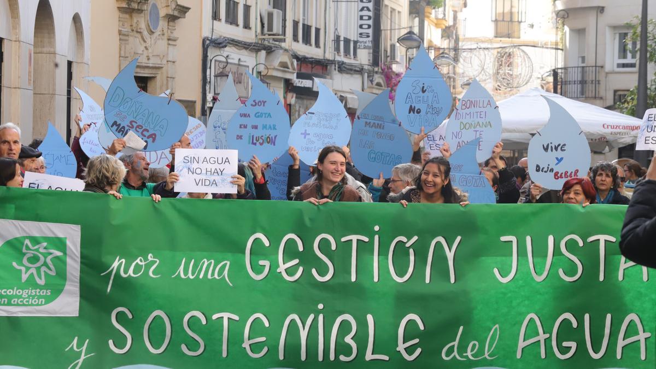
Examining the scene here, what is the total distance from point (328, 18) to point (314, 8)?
151 centimetres

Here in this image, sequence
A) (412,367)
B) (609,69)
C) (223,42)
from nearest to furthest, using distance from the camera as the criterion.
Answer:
(412,367) < (223,42) < (609,69)

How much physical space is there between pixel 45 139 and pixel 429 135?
141 inches

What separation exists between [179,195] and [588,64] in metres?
28.1

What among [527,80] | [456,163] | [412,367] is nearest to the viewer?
[412,367]

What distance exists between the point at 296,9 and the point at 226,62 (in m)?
6.78

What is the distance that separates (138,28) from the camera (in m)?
20.7

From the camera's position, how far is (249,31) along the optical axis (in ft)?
89.5

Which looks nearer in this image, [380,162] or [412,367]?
[412,367]

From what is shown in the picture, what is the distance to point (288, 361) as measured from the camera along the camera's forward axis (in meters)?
5.50

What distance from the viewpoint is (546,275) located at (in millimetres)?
5660

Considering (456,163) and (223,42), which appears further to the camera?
(223,42)

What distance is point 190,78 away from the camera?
23.8 m

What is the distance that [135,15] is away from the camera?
20547 millimetres

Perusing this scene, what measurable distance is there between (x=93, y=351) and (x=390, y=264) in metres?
1.75

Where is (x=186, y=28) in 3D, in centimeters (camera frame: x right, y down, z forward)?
(-340, -376, 2355)

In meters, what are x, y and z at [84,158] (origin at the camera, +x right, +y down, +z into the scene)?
(-2.44, -0.26, 9.80)

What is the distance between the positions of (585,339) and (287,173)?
4.56 m

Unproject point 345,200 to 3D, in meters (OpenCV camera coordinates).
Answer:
(0.12, 0.11, 6.71)

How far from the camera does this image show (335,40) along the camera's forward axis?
3528 cm

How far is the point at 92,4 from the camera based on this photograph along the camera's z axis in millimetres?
19266

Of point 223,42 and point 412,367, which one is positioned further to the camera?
point 223,42

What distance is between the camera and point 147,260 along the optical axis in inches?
221
